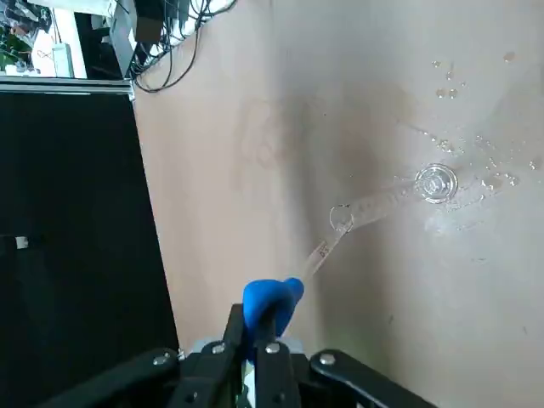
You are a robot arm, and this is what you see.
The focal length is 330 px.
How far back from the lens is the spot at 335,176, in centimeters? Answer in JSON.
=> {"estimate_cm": 63.1}
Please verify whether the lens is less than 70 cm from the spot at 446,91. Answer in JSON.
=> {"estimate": true}
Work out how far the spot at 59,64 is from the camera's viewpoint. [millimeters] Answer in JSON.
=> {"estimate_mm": 1943}
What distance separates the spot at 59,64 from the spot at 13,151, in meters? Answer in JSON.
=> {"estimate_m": 1.180}
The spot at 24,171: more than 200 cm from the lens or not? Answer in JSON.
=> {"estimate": false}
